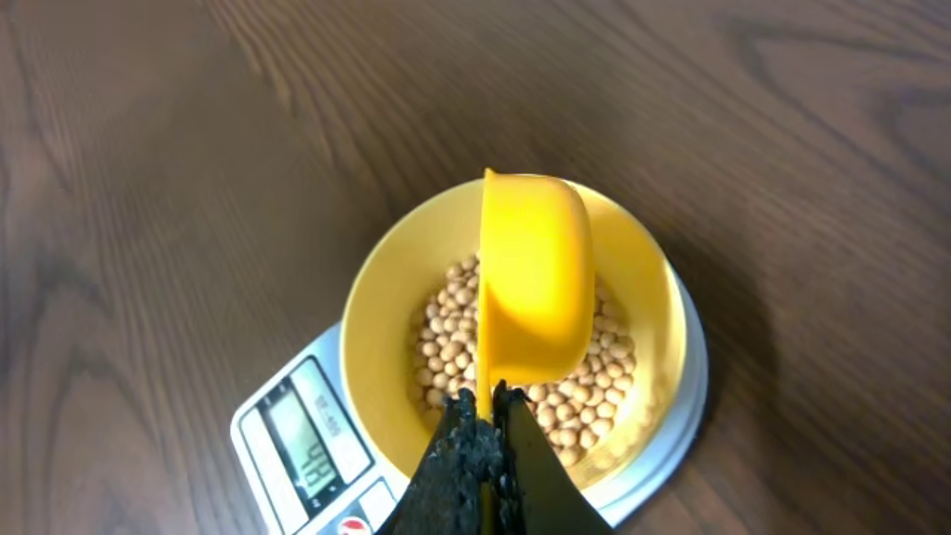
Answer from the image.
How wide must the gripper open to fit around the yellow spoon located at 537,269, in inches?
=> 1.1
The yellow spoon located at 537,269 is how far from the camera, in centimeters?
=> 10.7
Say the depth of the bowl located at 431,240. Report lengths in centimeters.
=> 20.3
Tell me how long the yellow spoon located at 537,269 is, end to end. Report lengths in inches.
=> 1.9
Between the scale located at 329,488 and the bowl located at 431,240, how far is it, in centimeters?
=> 12.4
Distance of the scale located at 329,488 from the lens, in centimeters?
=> 22.0
